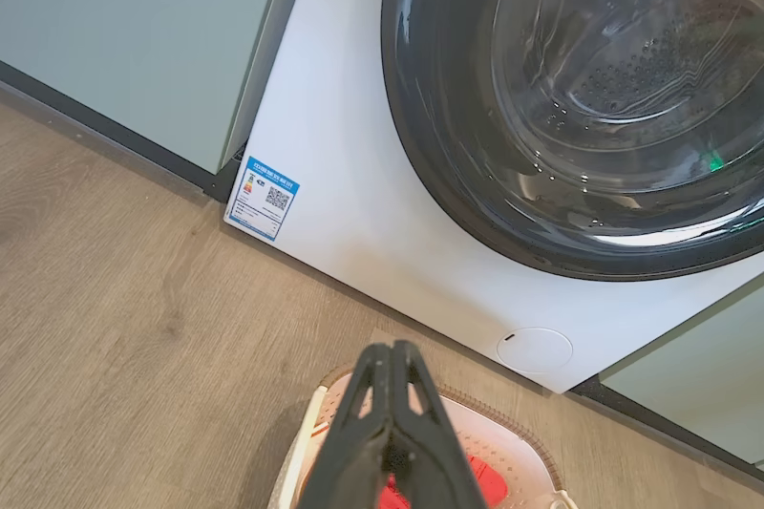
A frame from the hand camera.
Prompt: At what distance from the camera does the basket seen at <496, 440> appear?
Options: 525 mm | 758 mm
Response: 525 mm

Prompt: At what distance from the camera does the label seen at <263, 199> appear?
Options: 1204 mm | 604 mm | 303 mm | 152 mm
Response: 604 mm

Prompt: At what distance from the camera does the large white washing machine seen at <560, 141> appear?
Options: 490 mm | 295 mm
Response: 490 mm

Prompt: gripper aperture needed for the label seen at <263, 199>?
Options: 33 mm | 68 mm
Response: 68 mm

